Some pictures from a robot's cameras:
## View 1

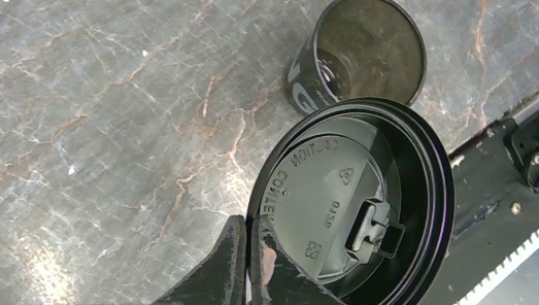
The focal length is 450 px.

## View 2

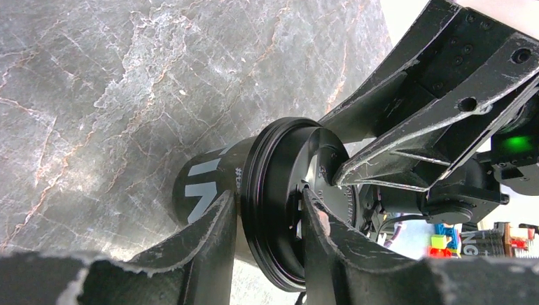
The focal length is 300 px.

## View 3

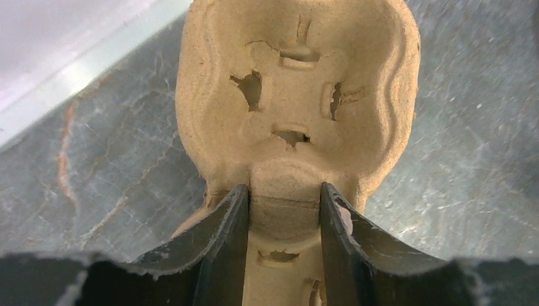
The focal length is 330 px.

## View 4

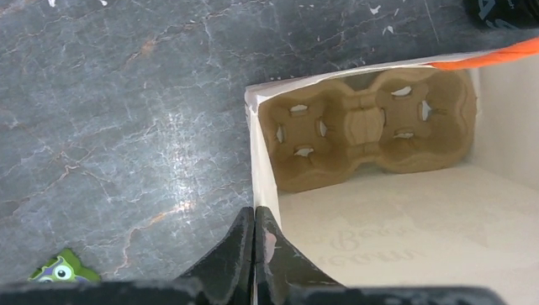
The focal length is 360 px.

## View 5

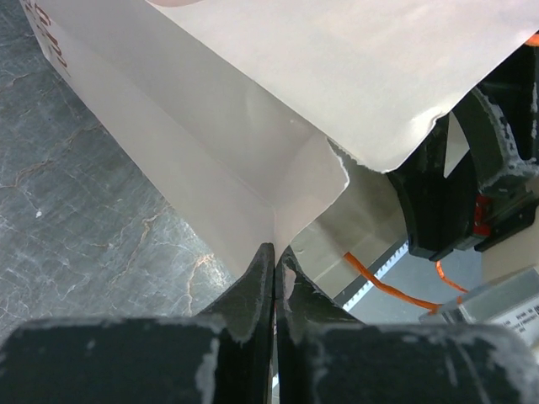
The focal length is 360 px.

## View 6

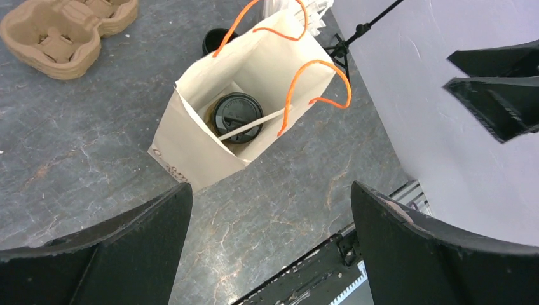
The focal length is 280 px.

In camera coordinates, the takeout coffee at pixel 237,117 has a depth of 47.5 centimetres.
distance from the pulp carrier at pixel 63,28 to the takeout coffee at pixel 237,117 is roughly 31.2 centimetres
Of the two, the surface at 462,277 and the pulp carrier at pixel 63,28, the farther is the pulp carrier at pixel 63,28.
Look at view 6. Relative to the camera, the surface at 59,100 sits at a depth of 45.0 centimetres.
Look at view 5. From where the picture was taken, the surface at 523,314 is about 12.3 centimetres away.
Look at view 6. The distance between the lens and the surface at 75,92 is 46.4 centimetres.
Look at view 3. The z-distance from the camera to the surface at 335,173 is 15.1 centimetres.
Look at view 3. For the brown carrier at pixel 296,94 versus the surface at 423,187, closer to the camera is the brown carrier at pixel 296,94.
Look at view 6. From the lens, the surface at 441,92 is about 74.8 centimetres away.
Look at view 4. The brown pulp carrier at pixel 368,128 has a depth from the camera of 32.1 centimetres.
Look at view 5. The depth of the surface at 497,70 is 13.7 centimetres.
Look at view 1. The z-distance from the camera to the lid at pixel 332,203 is 17.3 centimetres.
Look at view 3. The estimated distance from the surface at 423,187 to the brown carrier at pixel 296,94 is 15.7 centimetres.
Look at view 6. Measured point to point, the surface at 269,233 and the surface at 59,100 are 44.9 centimetres apart.
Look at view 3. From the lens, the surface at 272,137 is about 18.2 centimetres away.
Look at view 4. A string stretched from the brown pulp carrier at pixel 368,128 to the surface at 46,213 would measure 34.4 centimetres.
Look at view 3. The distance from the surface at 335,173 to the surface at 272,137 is 4.6 centimetres.
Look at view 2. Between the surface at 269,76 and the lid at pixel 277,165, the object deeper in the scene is the surface at 269,76.
